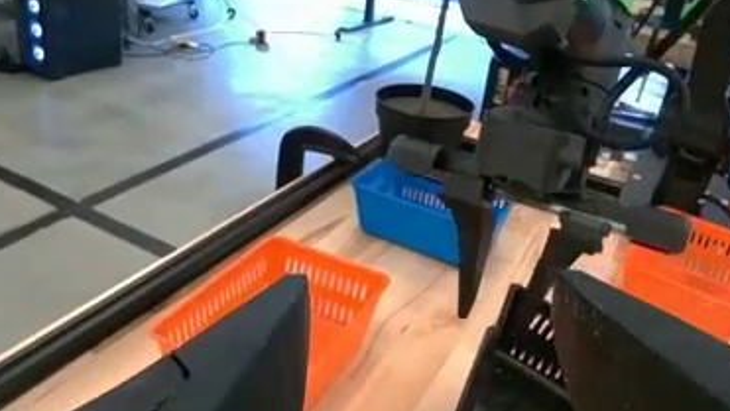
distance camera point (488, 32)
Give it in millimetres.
326 millimetres or so.

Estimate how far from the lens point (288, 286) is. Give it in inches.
3.9 inches from the camera.

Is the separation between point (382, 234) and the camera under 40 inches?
yes

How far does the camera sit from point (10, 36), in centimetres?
332.2 centimetres, roughly.

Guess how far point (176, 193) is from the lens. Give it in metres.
Somewhere near 2.409 metres.

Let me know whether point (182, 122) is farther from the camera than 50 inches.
yes

